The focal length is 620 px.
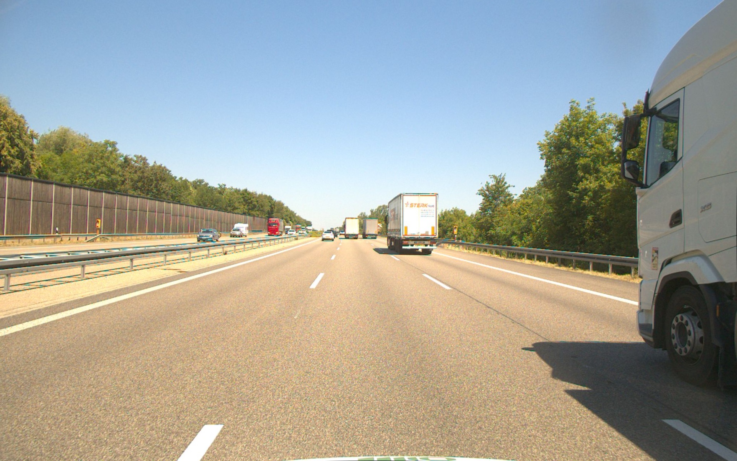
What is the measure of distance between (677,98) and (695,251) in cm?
152

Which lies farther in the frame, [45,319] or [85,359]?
[45,319]

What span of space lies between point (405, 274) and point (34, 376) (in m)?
16.4

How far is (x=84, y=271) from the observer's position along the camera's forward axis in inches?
809

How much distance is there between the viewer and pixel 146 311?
37.4 ft

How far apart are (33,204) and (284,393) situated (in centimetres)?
5637

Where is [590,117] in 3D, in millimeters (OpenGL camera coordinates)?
(12884, 6194, -36911)

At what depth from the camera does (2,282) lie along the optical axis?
16149 millimetres

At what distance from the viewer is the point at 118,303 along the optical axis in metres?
12.6

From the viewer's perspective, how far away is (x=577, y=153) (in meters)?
36.8

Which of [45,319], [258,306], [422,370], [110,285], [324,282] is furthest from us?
[324,282]

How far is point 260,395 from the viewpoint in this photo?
5.76 m

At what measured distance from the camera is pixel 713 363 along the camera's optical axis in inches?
243

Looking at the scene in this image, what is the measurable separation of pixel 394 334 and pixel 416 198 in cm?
3243

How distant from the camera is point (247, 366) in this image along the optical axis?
6944 mm

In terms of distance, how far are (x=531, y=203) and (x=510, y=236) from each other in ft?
16.5

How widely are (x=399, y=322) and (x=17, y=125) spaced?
52.2 metres

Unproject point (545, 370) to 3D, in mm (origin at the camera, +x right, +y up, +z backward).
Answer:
(1902, -1527, -6904)

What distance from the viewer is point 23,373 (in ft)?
21.5

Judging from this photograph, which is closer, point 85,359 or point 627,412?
point 627,412

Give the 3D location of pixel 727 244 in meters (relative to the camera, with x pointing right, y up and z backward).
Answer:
(3.34, -0.16, -5.87)

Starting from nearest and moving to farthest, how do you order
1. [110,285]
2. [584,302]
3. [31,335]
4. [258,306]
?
[31,335] → [258,306] → [584,302] → [110,285]
